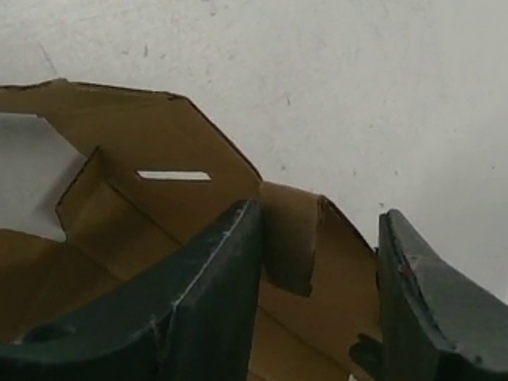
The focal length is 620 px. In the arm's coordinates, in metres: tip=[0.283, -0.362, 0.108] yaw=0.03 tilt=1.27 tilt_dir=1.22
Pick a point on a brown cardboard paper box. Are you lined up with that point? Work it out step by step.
Brown cardboard paper box: at (126, 216)
Where the gripper would land if lowered straight down: (317, 219)
Offset right in the image ~ 0.001 m
Offset up in the image ~ 0.005 m
Image right, in the arm's axes = (cos(yaw), sin(yaw)) = (cos(0.03), sin(0.03)) = (1.000, 0.030)
Image up, in the arm's axes = (-sin(yaw), cos(yaw)) = (-0.030, 1.000)
Move = offset right * image right + offset up * image up = 0.001 * (1.000, 0.030) + 0.005 * (-0.030, 1.000) = (0.001, 0.005) m
Goal = tip + move = (0.283, -0.362) + (0.001, 0.005) = (0.284, -0.357) m
Distance to move = sqrt(0.001**2 + 0.005**2) = 0.005 m
Lined up (within 0.02 m)? 0.005 < 0.02, so yes
